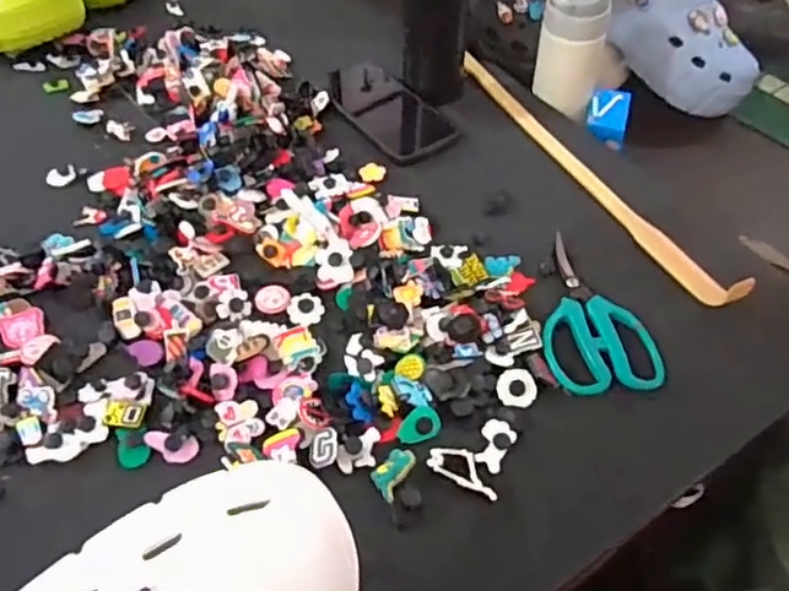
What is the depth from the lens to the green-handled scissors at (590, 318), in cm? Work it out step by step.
Edge pixels: (553, 257), (666, 379)
True size across the view ≈ 12.8 cm
Apparent size = √((666 - 553)² + (379 - 257)²) = 166 px
Focal length ≈ 700 px
Distance from the camera = focal length · true size / apparent size = 700 · 12.8 / 166 = 54.0 cm
